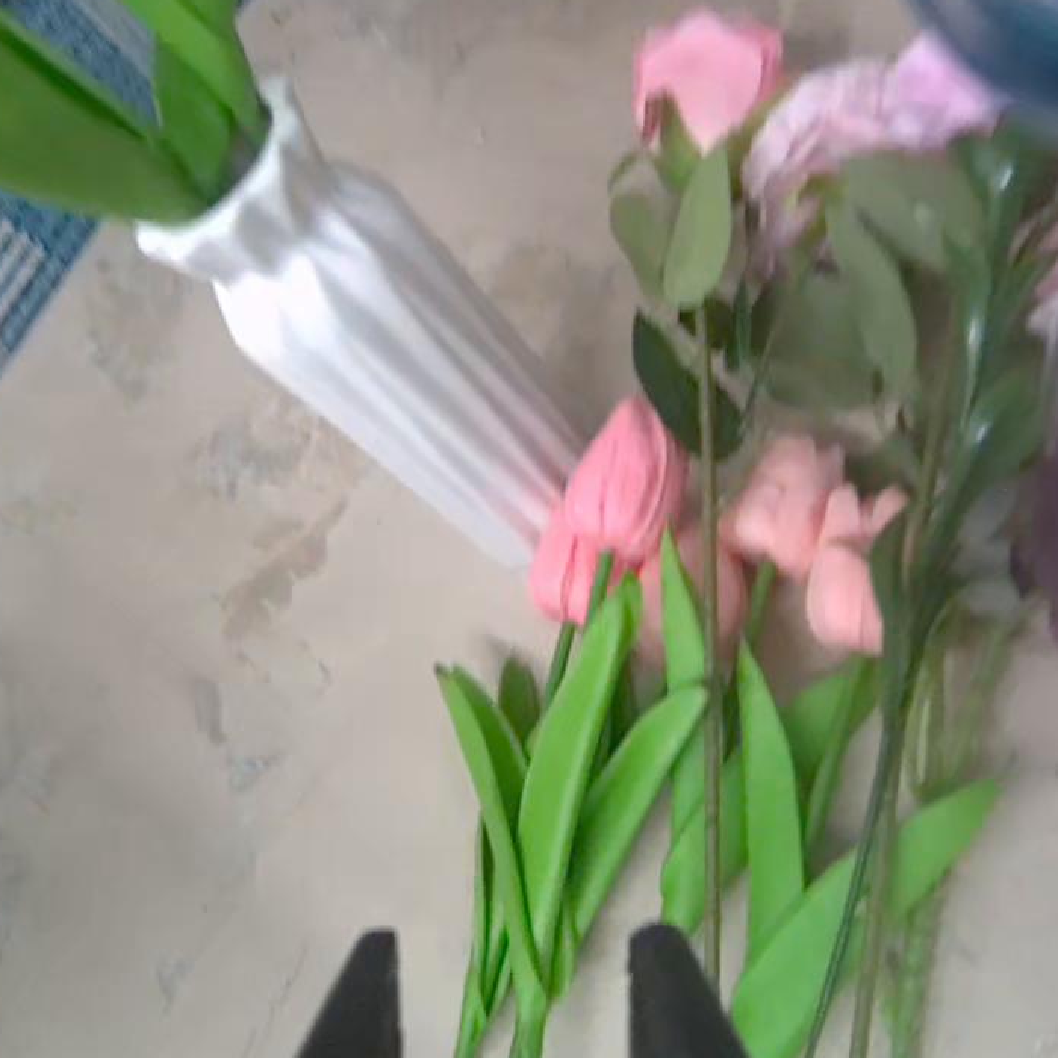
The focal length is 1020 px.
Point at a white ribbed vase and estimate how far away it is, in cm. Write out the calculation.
Location: (357, 311)
Opposite edges: (316, 409), (457, 263)
Span in pixels = sqrt((457 - 316)^2 + (409 - 263)^2) = 203 px
Actual span: about 5.6 cm
Distance = focal length * actual span / span in pixels = 1020 * 5.6 / 203 = 28.1 cm
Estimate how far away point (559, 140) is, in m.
0.49
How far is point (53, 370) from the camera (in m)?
0.63
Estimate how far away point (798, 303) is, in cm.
33.7
